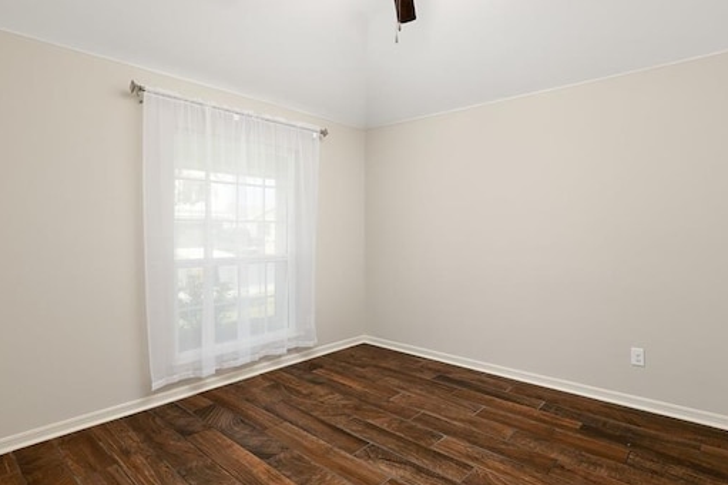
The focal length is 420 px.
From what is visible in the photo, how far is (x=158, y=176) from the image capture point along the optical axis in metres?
2.97

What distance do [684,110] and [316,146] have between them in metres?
2.90

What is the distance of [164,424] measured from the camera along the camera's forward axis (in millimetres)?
2758

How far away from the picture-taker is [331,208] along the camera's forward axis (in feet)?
14.1

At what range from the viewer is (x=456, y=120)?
12.5ft

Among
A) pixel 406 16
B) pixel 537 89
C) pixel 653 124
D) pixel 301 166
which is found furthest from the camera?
pixel 301 166

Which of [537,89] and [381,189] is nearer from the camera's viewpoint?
[537,89]

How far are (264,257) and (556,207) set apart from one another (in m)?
2.44

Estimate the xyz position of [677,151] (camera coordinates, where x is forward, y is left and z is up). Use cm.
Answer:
(268, -207, 60)

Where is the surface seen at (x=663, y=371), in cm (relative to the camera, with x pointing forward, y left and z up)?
(276, -201, -87)

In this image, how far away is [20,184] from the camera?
248cm

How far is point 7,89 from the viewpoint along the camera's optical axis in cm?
243

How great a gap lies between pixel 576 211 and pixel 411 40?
186 centimetres

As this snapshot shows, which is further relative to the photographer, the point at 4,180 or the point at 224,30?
the point at 224,30

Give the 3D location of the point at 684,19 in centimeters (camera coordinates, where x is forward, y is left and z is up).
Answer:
(242, -193, 134)

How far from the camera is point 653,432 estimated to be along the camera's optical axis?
2506mm

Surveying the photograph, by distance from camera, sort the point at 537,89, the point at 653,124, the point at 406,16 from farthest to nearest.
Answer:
1. the point at 537,89
2. the point at 653,124
3. the point at 406,16

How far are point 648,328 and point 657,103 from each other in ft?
5.04

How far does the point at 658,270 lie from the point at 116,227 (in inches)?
144

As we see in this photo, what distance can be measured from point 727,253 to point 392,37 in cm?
277

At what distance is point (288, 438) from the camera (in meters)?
2.55

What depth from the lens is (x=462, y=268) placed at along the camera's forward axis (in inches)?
150

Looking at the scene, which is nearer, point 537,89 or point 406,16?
point 406,16
